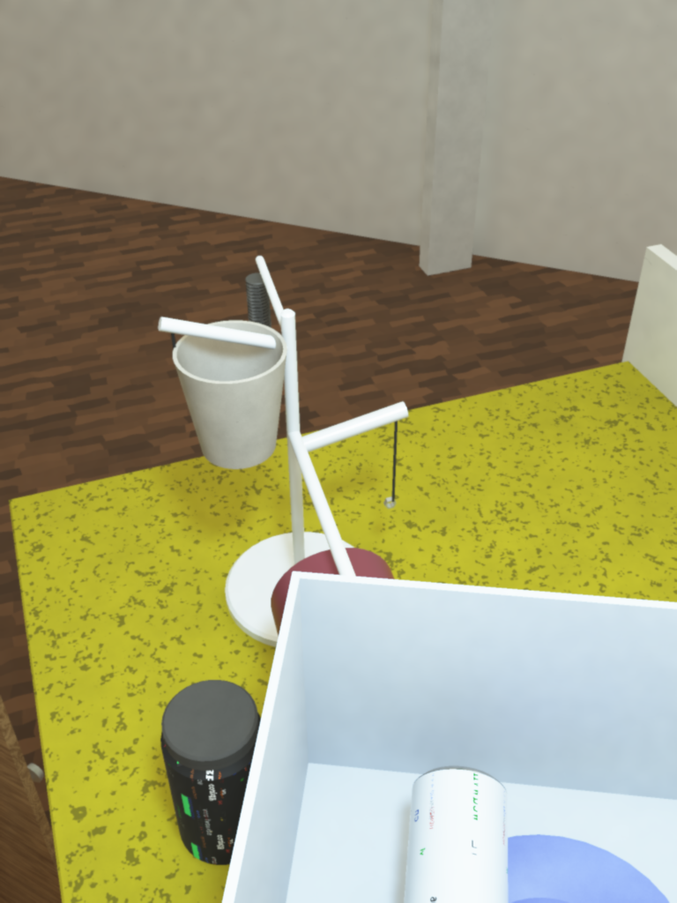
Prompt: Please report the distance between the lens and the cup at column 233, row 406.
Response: 698 mm

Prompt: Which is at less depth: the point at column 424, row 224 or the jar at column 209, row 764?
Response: the jar at column 209, row 764

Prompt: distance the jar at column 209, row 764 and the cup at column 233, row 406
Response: 248 mm

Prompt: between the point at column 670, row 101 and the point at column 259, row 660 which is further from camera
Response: the point at column 670, row 101

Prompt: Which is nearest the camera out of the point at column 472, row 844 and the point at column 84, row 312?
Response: the point at column 472, row 844

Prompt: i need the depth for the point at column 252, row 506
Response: 1018 mm

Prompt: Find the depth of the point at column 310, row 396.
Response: 2702 mm

